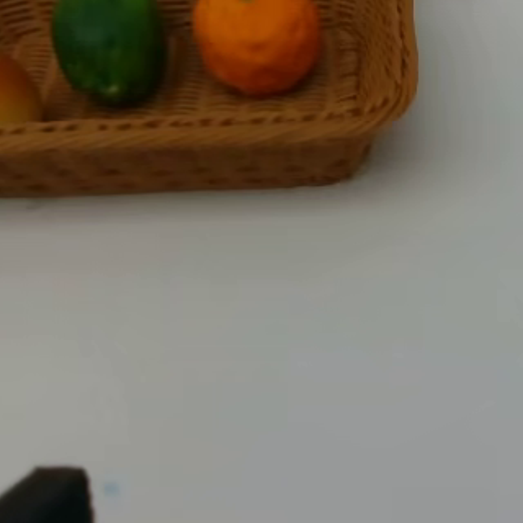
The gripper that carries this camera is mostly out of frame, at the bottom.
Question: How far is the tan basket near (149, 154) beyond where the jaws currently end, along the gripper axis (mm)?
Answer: About 391 mm.

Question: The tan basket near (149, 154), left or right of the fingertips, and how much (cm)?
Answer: Around 12.7 cm left.

